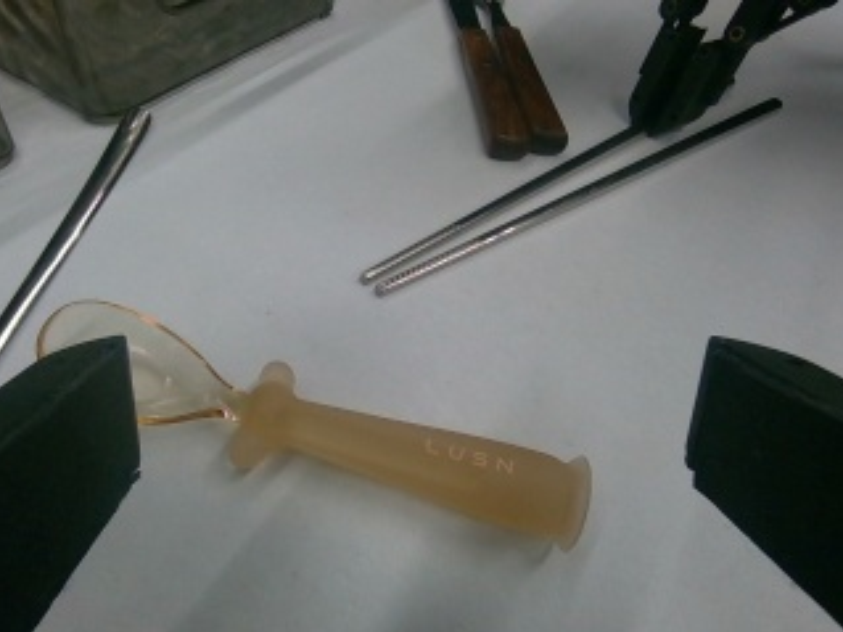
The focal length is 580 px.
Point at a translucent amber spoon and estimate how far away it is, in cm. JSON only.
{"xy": [498, 482], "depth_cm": 12.4}
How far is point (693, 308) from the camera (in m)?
0.188
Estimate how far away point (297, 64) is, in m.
0.258
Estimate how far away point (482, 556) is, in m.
0.130
